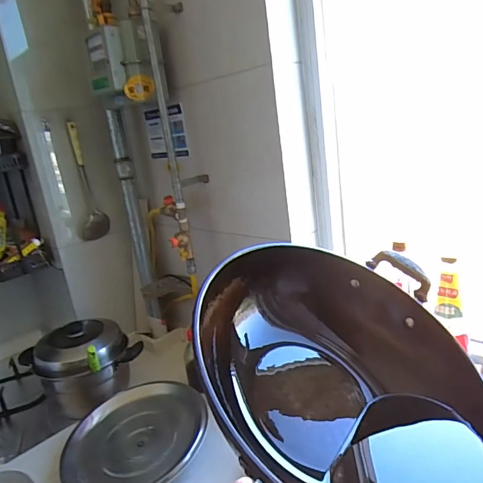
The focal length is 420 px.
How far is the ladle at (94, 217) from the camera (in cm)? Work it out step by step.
Edges: (74, 122), (89, 241)
Physical size ≈ 36.2 cm
Apparent size = √((89 − 74)² + (241 − 122)²) = 120 px
Distance = focal length × physical size / apparent size = 420 × 36.2 / 120 = 126.7 cm
